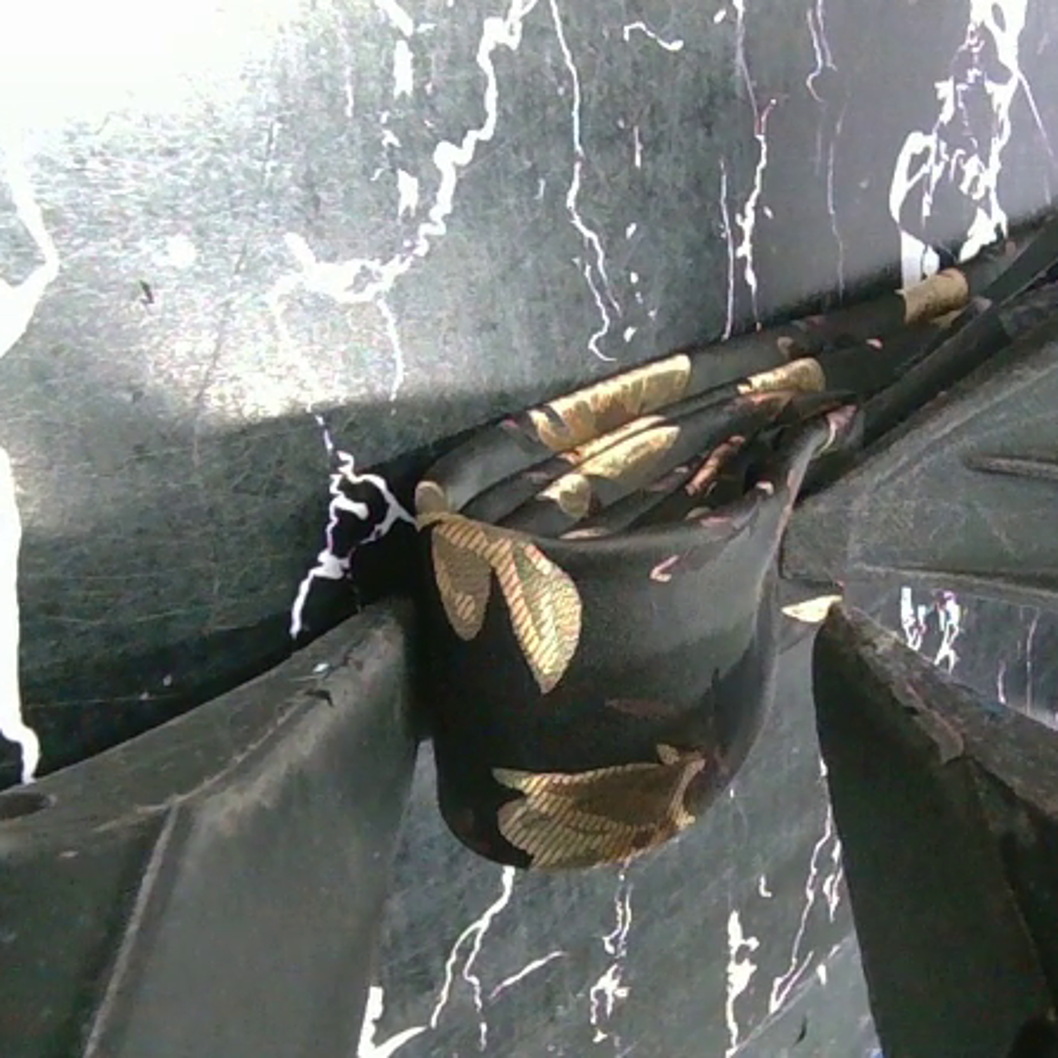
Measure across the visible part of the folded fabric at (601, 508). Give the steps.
Physical size ≈ 4.8 cm
Edge pixels: (466, 444), (775, 590)
Size in pixels = √((775 − 466)² + (590 − 444)²) = 342 px
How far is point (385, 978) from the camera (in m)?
0.164
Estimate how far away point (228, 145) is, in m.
0.117
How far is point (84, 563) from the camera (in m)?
0.116
